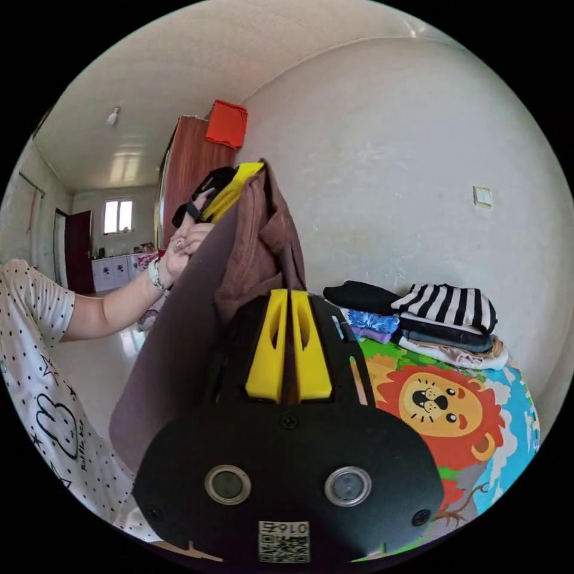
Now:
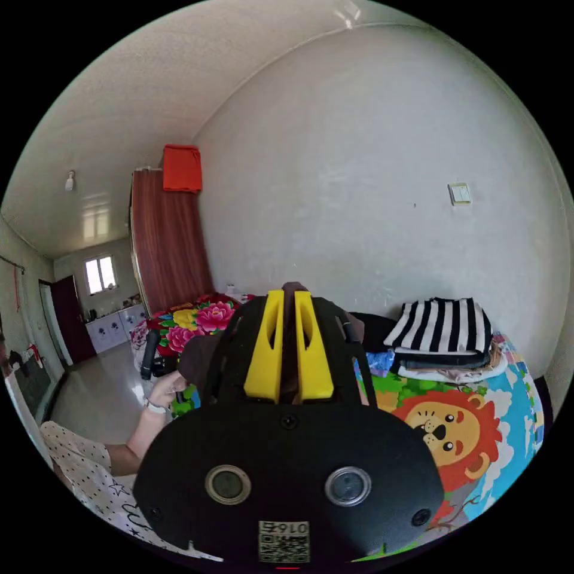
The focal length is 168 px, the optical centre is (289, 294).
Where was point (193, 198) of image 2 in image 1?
[232, 153]
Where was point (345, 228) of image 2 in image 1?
[373, 203]
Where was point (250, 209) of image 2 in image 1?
[286, 171]
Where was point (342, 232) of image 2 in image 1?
[369, 206]
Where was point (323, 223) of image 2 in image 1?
[352, 194]
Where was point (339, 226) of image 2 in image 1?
[368, 200]
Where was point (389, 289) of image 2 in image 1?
[402, 269]
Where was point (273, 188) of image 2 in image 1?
[312, 155]
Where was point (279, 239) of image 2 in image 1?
[307, 202]
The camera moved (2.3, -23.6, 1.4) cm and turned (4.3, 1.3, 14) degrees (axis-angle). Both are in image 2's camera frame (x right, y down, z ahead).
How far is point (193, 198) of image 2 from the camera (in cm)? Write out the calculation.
Match in image 1: (232, 153)
Lens distortion: too large to triangulate
Depth ≈ 173.2 cm
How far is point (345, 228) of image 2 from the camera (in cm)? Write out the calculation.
Match in image 1: (373, 203)
Lens distortion: too large to triangulate
Depth ≈ 102.4 cm
